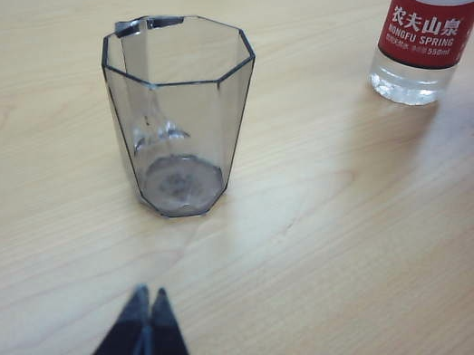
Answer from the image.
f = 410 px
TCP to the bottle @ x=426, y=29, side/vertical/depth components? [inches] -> Right: 7.2 inches, up: 0.0 inches and forward: 9.8 inches
